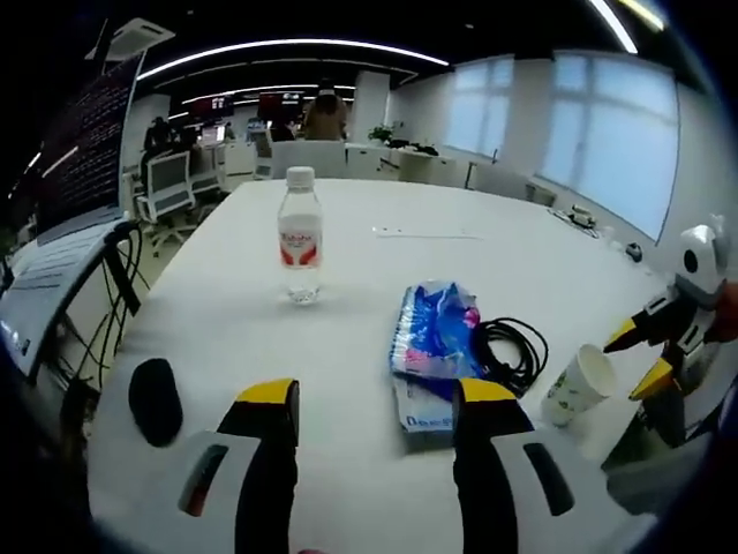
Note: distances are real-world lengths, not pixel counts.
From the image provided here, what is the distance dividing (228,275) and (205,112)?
358.7 centimetres

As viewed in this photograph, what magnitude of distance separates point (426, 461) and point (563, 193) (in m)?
2.83

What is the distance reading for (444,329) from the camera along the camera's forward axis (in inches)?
10.28

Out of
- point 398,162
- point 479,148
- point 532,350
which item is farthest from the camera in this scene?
point 398,162

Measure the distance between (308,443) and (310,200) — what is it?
0.811 feet

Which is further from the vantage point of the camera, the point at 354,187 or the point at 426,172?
the point at 426,172

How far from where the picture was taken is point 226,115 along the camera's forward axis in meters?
2.40

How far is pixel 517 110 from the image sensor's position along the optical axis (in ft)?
7.39

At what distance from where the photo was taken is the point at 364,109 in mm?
4867

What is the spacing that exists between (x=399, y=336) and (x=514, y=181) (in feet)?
5.76

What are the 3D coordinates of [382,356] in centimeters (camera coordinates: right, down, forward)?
(0.6, 9.0, 26.3)

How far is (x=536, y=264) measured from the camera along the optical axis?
1.702ft

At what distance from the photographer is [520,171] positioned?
2.46 m

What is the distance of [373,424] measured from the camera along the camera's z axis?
192 mm

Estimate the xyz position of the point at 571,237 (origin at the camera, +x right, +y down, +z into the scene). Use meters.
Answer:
(0.888, -0.173, 0.840)

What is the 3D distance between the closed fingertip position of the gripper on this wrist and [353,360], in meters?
0.14

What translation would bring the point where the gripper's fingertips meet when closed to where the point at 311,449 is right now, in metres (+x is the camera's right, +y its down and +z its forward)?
(-0.052, 0.097, 0.039)

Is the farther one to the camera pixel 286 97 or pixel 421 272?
pixel 286 97

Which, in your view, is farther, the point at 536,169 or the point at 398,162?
the point at 398,162

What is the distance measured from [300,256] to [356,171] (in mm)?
3107

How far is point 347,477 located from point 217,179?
2846 millimetres

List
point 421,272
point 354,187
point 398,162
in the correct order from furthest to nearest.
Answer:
1. point 398,162
2. point 354,187
3. point 421,272

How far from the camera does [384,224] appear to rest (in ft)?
1.95

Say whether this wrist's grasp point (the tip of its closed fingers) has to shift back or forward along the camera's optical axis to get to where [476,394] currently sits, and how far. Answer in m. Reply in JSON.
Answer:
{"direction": "back", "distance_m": 0.045}

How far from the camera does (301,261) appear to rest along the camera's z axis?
279 mm

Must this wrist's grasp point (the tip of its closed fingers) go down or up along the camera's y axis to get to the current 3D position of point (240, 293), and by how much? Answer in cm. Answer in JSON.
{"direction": "up", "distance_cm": 2.3}

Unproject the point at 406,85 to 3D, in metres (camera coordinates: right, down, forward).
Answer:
(0.785, -4.966, 4.963)
